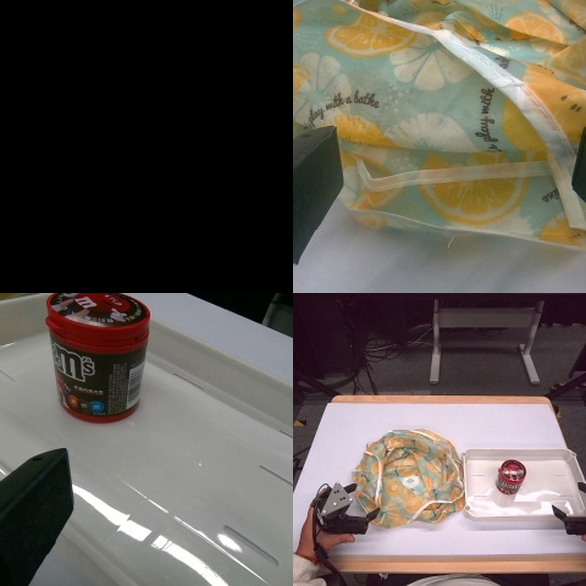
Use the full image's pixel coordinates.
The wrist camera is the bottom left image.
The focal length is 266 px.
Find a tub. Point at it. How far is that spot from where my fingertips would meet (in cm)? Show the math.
Where the fingertips would meet: pixel (188, 459), depth ≈ 11.2 cm
Tub: pixel (98, 358), depth ≈ 16.2 cm
Ahead = object depth − fingertip depth = 16.2 − 11.2 = 5.0 cm
Right of the fingertips ≈ -5.1 cm
Down from the fingertips ≈ -5.8 cm
Distance = √(ahead² + right² + down²) = √(5.0² + (-5.1)² + (-5.8)²) = 9.2 cm
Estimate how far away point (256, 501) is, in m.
0.18
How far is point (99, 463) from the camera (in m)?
0.18
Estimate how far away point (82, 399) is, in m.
0.19
